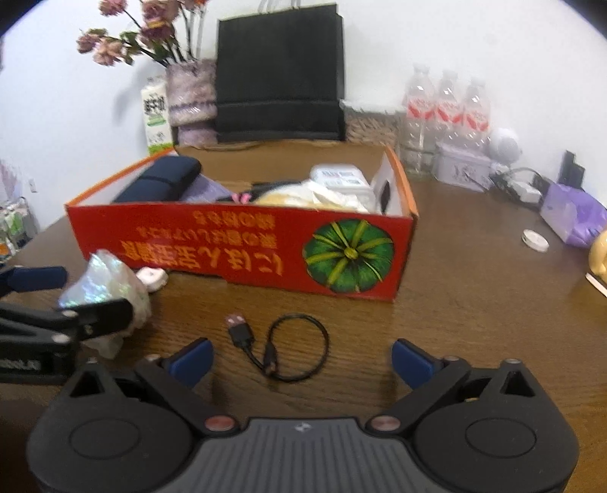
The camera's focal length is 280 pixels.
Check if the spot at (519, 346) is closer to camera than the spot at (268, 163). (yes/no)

yes

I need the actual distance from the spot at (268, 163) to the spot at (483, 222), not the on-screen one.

Close to 31.1 centimeters.

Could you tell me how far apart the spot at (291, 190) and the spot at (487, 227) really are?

Estimated: 25.9 centimeters.

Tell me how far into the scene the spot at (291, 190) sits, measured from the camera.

About 24.9 centimeters.

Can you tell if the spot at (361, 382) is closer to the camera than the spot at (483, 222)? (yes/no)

yes

